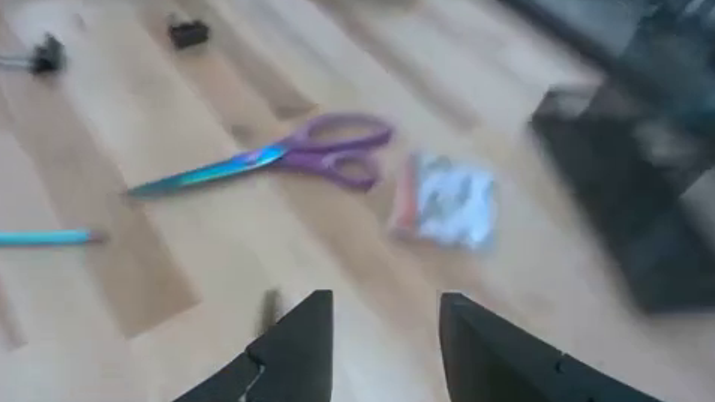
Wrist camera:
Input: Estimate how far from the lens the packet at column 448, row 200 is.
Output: 14.6 in
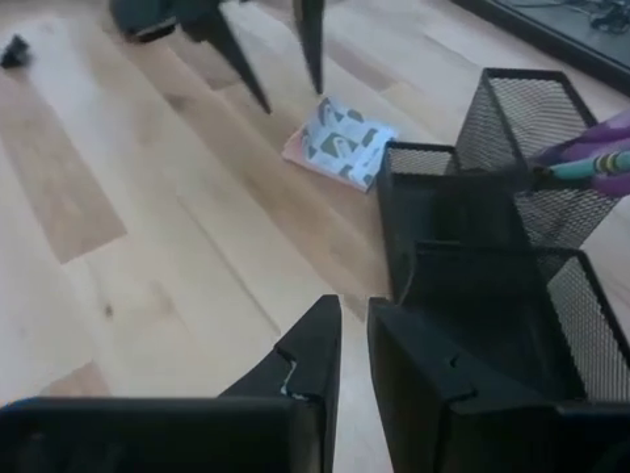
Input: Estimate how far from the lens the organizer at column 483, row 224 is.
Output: 10.3 in
